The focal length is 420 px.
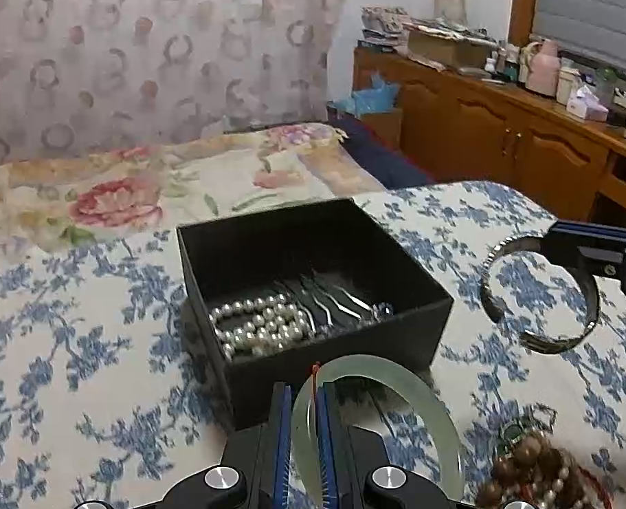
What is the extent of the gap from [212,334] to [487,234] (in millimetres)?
307

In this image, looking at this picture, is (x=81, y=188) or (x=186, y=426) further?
(x=81, y=188)

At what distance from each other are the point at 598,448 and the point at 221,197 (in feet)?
3.243

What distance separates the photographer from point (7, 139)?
1.577 meters

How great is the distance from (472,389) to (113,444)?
213mm

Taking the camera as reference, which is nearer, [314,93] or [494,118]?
[494,118]

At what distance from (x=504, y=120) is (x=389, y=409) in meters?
1.522

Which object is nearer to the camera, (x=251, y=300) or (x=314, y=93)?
(x=251, y=300)

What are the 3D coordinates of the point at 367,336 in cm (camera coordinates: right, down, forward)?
(2.7, 4.0, 20.3)

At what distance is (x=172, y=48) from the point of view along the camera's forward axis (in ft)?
5.802

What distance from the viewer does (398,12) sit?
2088 millimetres

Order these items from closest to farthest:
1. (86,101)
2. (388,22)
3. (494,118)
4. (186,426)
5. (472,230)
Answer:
(186,426) → (472,230) → (494,118) → (86,101) → (388,22)

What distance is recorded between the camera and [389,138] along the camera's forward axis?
1.961 meters

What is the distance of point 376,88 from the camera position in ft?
6.219

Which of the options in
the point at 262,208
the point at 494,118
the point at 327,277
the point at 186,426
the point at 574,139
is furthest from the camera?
the point at 494,118

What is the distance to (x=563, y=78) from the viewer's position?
53.69 inches

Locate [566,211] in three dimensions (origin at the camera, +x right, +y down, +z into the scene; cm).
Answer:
(87.9, -16.5, 127.7)

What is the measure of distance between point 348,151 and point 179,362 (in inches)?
46.87

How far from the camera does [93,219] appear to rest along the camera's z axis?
94.4 cm

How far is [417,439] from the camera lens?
0.210 metres

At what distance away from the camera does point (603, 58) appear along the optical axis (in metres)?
1.355

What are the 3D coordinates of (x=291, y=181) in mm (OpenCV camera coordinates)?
(-57, -200, 1142)

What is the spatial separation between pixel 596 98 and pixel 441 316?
1.555 metres
